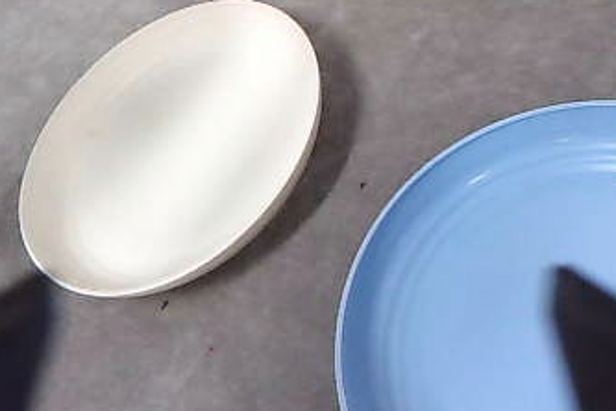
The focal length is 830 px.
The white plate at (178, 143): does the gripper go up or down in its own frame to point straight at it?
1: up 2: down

2

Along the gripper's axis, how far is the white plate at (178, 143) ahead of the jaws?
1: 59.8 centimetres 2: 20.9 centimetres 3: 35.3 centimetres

3

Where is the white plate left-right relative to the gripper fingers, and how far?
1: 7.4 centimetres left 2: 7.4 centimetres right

1

